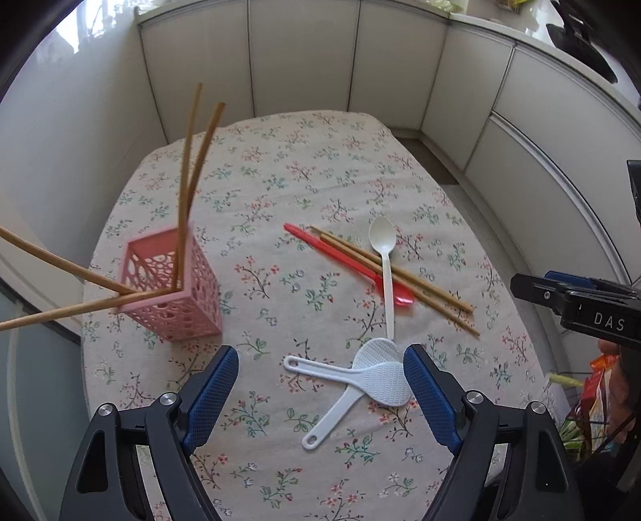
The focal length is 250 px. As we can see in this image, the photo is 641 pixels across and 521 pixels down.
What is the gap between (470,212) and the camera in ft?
2.78

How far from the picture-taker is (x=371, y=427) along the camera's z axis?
0.683 ft

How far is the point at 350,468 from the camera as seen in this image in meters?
0.19

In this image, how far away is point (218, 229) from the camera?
1.048 ft

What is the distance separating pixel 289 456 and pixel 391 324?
0.17 metres

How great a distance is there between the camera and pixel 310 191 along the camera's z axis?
365 millimetres

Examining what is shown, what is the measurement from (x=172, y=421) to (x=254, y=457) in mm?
174

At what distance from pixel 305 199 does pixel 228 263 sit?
0.497 ft

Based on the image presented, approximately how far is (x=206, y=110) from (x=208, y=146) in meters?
0.90

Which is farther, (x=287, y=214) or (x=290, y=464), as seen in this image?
(x=287, y=214)

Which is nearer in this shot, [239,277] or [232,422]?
[232,422]

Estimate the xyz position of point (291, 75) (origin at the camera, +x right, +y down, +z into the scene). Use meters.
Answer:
(-0.116, -0.788, 0.699)

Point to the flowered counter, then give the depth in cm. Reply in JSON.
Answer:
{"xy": [320, 168], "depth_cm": 39.7}

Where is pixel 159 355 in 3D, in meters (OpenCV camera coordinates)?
(-0.182, 0.083, 0.223)

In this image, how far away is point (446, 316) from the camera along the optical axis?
270 mm

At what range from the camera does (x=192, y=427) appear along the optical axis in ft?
0.21

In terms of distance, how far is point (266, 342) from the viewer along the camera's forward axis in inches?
9.64

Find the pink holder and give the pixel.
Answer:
(181, 288)

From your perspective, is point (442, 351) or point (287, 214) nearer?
point (442, 351)
